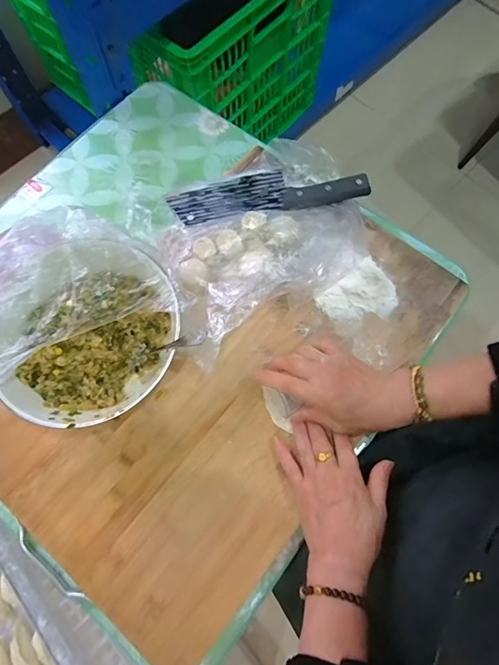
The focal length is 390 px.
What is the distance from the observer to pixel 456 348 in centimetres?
86.3

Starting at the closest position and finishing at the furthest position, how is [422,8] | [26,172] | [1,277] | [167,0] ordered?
[1,277]
[167,0]
[26,172]
[422,8]

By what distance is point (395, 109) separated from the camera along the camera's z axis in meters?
1.209

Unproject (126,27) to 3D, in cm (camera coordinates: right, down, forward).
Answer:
(-17.4, -43.3, 53.9)

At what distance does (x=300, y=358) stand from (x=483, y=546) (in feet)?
0.706

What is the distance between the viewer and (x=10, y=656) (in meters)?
0.466

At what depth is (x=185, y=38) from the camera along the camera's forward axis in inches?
26.15

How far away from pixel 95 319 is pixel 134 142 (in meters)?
0.325

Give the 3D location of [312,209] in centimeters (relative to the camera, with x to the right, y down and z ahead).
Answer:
(8.3, -16.2, 51.1)

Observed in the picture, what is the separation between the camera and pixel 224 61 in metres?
0.714

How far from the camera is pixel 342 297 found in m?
0.495

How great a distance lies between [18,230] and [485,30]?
5.406 ft

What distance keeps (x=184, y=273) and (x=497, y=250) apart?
3.337 feet

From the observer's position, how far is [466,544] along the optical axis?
32.2 cm

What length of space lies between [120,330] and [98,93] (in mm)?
404

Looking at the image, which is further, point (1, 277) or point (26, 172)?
point (26, 172)

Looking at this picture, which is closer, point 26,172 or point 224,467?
point 224,467

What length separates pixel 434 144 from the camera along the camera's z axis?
1.158 meters

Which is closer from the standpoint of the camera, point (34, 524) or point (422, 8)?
point (34, 524)

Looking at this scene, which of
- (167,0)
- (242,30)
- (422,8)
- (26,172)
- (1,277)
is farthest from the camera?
(422,8)

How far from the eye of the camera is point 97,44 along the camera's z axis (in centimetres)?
52.3

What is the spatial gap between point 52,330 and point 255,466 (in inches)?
10.40

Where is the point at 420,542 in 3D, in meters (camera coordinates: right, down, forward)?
(0.158, 0.195, 0.367)
